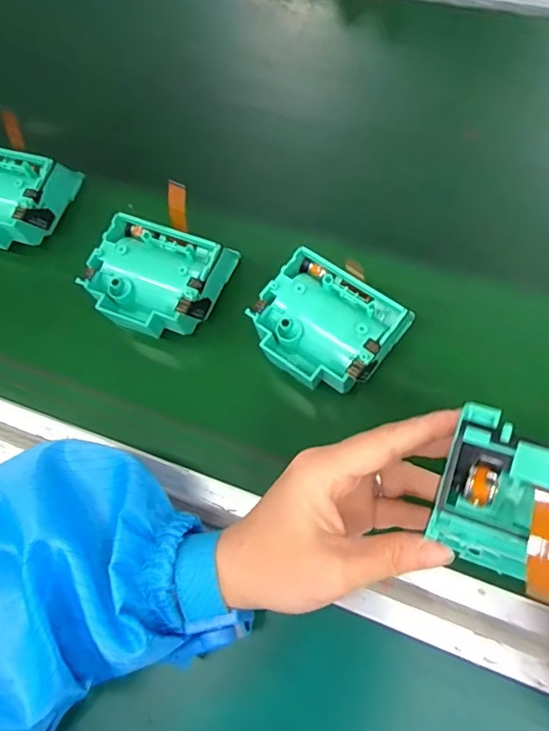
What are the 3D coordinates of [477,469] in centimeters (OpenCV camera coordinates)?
(7.5, 3.9, 20.2)

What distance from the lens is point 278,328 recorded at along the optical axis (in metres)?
0.31

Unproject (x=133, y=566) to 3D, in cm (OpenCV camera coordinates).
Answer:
(-6.4, 9.1, 24.7)

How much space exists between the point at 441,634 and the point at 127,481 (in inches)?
6.98

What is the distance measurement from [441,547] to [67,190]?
340mm

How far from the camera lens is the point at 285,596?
0.23 metres

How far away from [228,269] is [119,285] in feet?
0.23

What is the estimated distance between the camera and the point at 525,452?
0.20 metres

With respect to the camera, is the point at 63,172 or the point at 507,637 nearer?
the point at 507,637

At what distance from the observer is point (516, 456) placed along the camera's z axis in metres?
0.20

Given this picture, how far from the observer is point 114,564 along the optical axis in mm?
239

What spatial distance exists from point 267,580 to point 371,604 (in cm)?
7.8

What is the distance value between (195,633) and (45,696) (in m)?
0.07

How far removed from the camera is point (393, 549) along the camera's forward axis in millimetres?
235

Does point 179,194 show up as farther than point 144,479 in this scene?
Yes

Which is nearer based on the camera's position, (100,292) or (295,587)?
(295,587)

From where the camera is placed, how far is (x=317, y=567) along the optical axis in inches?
8.96

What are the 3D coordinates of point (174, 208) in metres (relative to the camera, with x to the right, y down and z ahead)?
(-0.061, -0.096, 0.335)

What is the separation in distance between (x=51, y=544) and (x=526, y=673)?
233 mm

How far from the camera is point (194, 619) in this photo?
250mm

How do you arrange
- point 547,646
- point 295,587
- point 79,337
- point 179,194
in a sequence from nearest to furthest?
1. point 295,587
2. point 547,646
3. point 179,194
4. point 79,337

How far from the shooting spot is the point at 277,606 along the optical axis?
23.8cm

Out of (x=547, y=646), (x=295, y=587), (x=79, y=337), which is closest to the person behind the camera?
(x=295, y=587)
